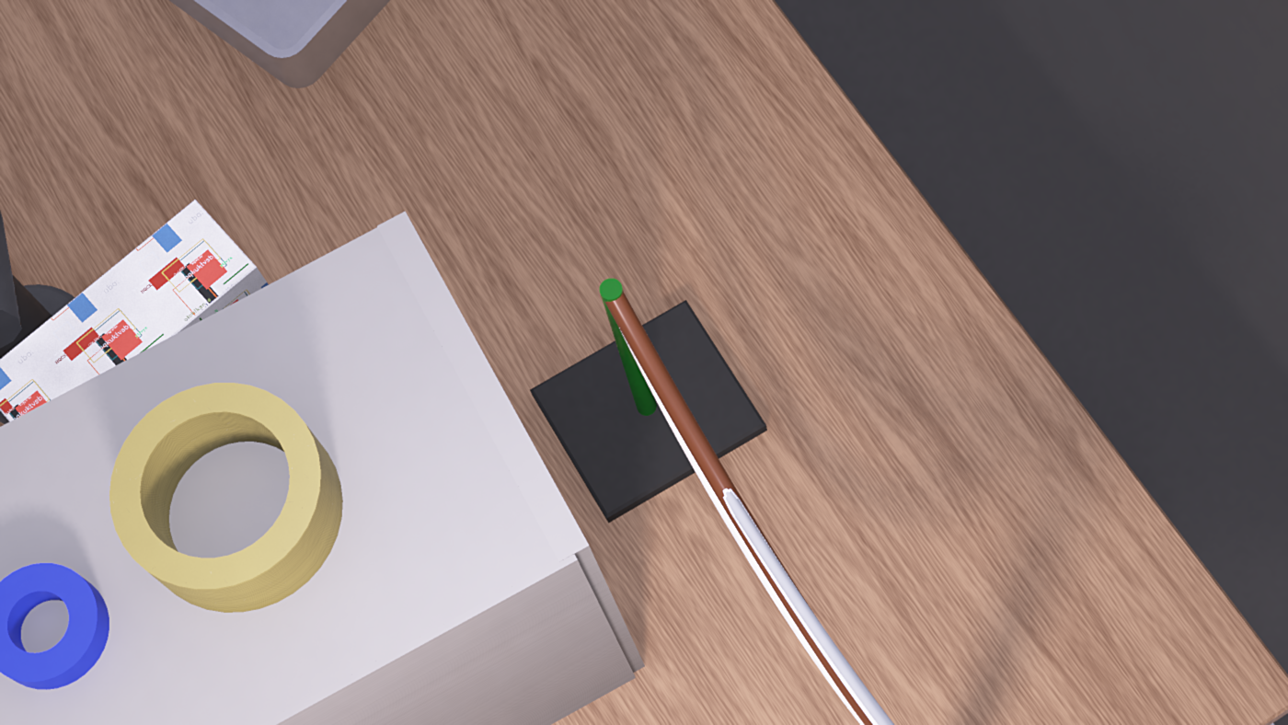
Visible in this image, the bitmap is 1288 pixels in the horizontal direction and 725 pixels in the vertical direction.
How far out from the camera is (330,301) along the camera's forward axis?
3.848 feet

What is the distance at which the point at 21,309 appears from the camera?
1379 mm

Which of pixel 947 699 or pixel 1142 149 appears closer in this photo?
pixel 947 699

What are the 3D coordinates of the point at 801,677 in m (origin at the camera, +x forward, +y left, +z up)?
(1.361, -0.098, -0.195)

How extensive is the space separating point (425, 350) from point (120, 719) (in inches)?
9.58

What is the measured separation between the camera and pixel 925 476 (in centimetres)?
139.8

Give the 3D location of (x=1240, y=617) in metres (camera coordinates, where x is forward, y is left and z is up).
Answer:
(1.346, -0.365, -0.156)

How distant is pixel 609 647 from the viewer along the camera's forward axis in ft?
4.20

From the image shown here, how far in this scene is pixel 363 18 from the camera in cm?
154.4

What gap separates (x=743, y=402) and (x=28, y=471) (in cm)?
46.5

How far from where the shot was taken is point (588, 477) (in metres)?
1.40

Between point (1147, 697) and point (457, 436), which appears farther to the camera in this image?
point (1147, 697)

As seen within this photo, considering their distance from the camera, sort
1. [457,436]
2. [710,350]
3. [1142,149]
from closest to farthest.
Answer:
1. [457,436]
2. [710,350]
3. [1142,149]

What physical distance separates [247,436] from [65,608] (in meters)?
0.13

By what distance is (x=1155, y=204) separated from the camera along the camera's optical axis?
5.373 ft

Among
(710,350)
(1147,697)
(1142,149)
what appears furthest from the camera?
(1142,149)

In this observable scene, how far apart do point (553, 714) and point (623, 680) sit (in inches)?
1.92

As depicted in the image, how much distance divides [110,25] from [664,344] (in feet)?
1.57

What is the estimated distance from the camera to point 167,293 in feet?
4.15

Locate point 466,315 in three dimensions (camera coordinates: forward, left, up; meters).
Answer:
(1.469, 0.118, 0.032)

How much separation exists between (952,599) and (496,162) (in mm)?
431

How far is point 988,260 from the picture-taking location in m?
2.12
